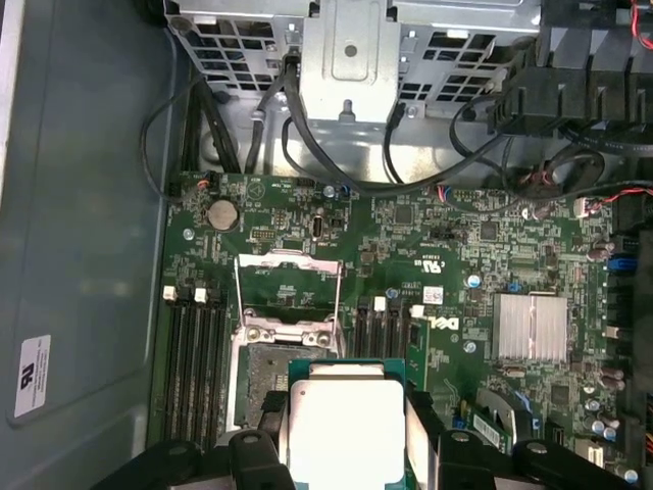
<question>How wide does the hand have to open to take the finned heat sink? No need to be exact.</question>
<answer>5 centimetres</answer>
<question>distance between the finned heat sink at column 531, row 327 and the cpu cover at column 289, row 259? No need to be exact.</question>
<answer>16 centimetres</answer>
